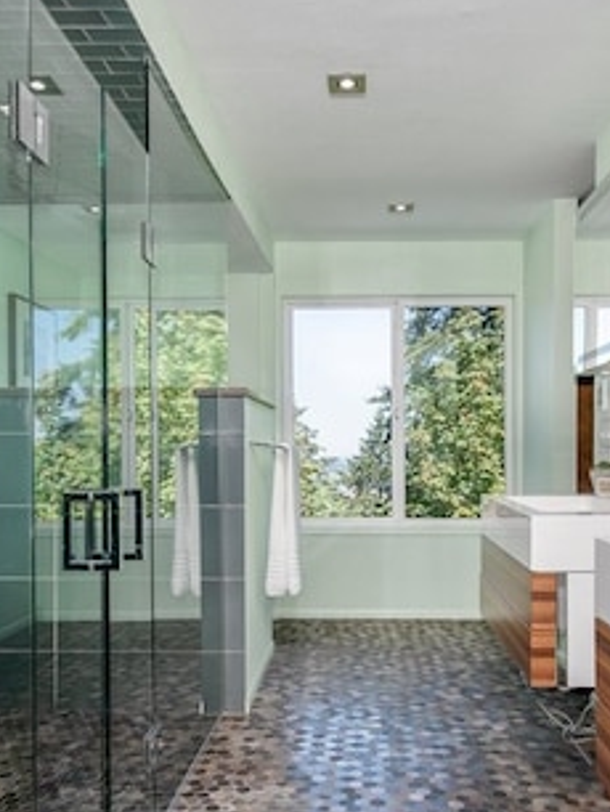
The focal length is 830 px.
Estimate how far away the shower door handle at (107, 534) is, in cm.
186.5
